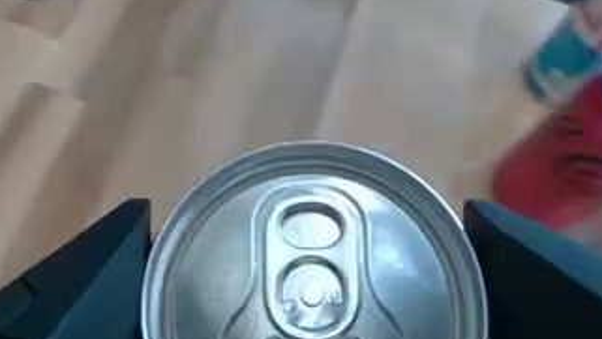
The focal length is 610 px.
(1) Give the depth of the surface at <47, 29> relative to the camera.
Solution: Somewhere near 443 mm.
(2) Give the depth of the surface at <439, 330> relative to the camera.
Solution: Somewhere near 92 mm.
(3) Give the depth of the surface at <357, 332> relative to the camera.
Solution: Somewhere near 92 mm.
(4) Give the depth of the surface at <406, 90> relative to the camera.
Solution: Somewhere near 427 mm.
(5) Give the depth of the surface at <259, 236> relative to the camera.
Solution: Somewhere near 97 mm.
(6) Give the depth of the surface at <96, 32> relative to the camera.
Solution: Somewhere near 449 mm.
